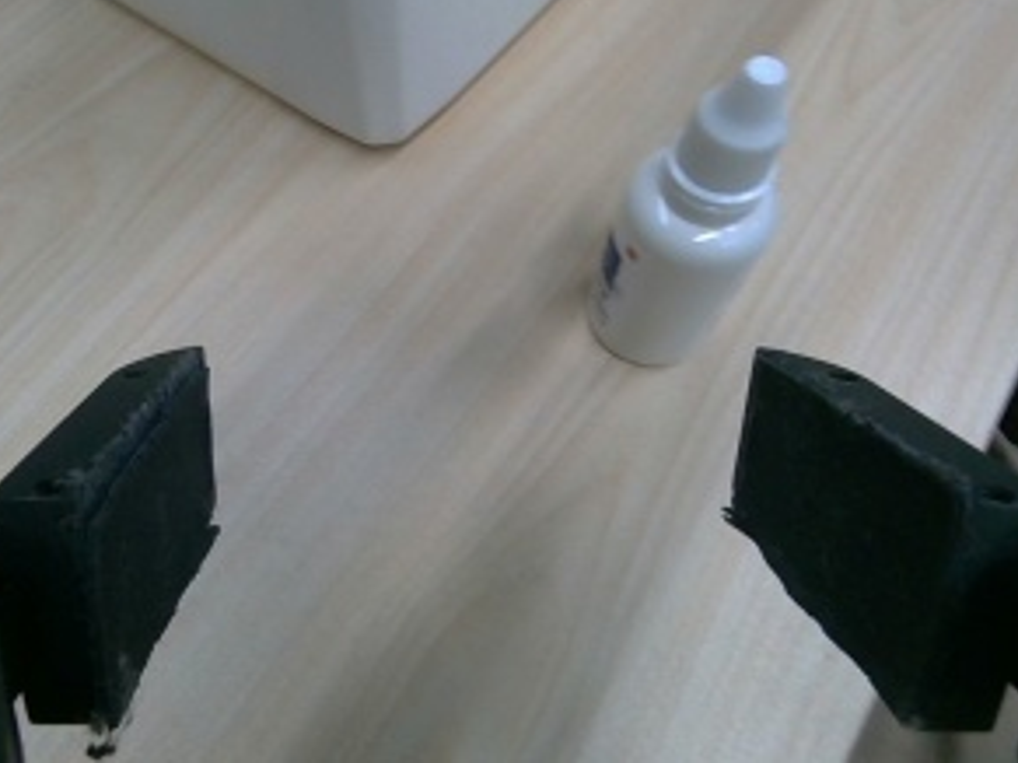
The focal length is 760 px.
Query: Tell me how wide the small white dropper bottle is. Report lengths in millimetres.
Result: roughly 29 mm
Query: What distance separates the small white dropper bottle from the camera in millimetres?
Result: Estimated at 148 mm.
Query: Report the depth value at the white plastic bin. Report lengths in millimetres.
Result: Somewhere near 178 mm.
